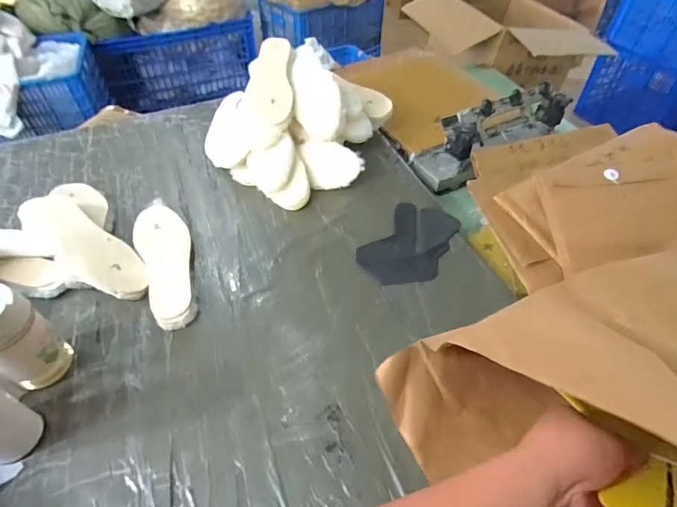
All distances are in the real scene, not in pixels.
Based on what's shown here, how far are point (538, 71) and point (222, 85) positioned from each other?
57.59 inches

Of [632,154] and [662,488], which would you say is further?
[632,154]

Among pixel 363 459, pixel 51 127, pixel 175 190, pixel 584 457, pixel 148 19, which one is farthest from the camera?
pixel 148 19

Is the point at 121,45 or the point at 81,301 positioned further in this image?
the point at 121,45

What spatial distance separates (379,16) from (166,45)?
1.062 meters

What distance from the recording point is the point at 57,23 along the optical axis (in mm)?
1648

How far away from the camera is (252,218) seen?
30.74 inches

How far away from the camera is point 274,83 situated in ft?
2.703

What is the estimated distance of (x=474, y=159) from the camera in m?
0.801

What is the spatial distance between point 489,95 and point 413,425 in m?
1.062

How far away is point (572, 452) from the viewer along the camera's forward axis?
0.293 meters

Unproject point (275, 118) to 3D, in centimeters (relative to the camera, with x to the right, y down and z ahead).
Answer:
(-12.0, -25.9, 79.6)

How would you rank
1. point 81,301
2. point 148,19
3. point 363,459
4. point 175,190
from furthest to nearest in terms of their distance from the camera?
point 148,19 > point 175,190 > point 81,301 > point 363,459

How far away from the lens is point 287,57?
33.89 inches

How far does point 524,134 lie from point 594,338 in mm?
668

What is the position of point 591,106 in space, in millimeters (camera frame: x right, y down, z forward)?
(1373, -796, 2256)

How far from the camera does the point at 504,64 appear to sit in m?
1.281

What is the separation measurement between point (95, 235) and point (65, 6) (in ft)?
4.883

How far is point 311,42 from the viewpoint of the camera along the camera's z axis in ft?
4.509

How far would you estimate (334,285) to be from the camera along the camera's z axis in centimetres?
68.1

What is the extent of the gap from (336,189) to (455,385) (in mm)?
484

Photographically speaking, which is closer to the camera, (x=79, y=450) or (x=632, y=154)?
(x=79, y=450)

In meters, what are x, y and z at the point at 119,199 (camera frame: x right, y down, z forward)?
(-0.431, -0.106, 0.818)
